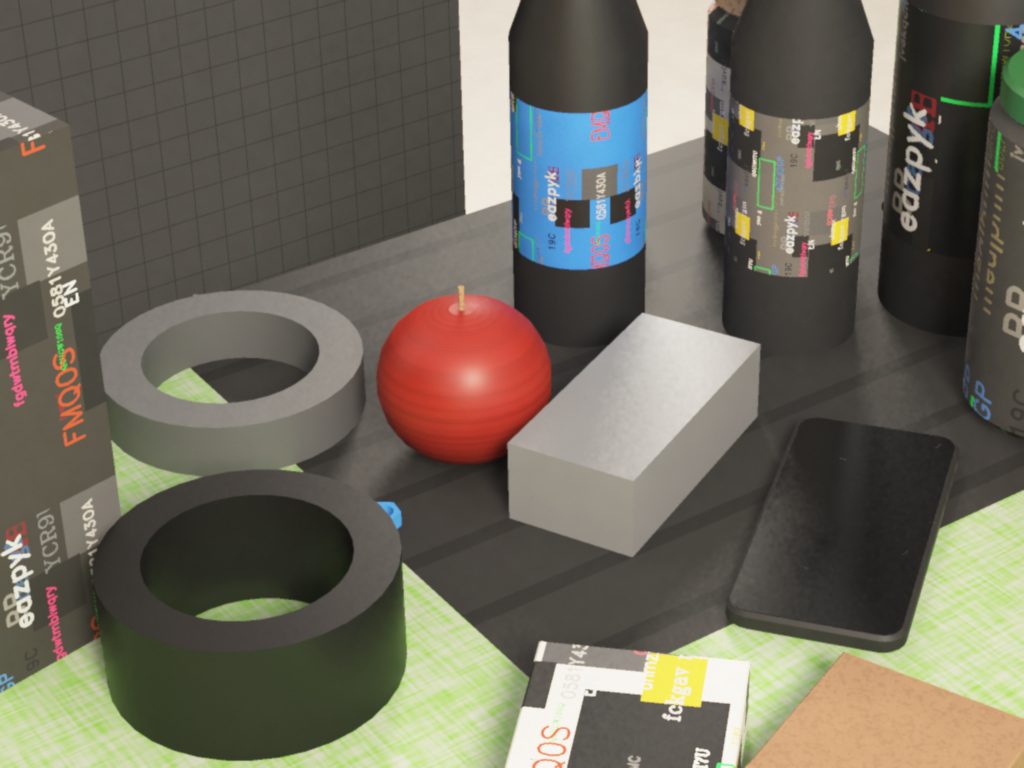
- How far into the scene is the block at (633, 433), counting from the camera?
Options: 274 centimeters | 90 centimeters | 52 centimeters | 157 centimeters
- 90 centimeters
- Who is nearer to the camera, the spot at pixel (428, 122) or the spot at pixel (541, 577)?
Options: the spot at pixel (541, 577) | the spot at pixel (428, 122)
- the spot at pixel (541, 577)
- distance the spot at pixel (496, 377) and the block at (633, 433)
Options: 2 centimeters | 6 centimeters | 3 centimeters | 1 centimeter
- 6 centimeters
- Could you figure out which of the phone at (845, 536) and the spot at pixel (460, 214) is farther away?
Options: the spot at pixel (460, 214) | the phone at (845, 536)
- the spot at pixel (460, 214)
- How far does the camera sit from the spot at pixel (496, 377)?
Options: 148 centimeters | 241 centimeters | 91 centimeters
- 91 centimeters
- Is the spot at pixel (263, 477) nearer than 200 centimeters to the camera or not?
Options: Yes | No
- Yes
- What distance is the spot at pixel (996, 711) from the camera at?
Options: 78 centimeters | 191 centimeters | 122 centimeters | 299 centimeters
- 78 centimeters
